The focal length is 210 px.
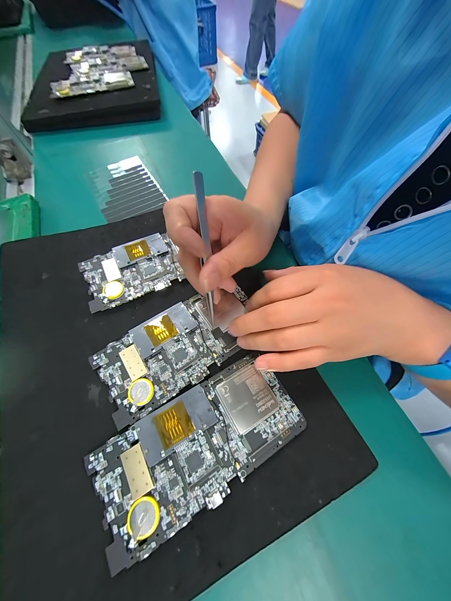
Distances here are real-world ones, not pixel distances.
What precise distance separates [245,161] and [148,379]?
1.685 meters

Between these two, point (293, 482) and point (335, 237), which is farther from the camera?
point (335, 237)

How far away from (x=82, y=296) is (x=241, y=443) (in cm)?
20.6

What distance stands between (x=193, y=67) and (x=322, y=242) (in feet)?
3.617

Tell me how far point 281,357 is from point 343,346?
4.4 cm

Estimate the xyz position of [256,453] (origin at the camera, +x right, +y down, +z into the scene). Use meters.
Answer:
(0.024, 0.116, 0.159)

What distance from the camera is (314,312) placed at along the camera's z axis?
0.149 metres

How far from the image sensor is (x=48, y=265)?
0.772 feet

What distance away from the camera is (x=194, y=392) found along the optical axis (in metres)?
0.176

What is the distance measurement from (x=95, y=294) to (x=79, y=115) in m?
0.389

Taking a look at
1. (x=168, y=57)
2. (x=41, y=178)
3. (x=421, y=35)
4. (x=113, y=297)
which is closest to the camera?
(x=421, y=35)

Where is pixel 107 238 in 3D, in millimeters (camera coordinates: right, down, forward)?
(-150, -79, 268)

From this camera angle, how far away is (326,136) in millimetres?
201

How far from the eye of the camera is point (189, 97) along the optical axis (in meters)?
0.861

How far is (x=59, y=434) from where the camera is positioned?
162mm

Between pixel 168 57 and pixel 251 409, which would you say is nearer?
pixel 251 409

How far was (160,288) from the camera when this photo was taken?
0.225m

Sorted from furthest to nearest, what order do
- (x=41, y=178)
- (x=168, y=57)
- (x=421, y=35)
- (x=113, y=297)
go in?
1. (x=168, y=57)
2. (x=41, y=178)
3. (x=113, y=297)
4. (x=421, y=35)

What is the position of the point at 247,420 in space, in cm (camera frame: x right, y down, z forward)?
(1.8, 9.6, 16.9)

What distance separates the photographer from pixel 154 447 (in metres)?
0.157

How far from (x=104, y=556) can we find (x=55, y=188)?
0.466 m

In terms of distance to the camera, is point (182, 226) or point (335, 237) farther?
point (335, 237)

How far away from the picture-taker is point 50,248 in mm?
247
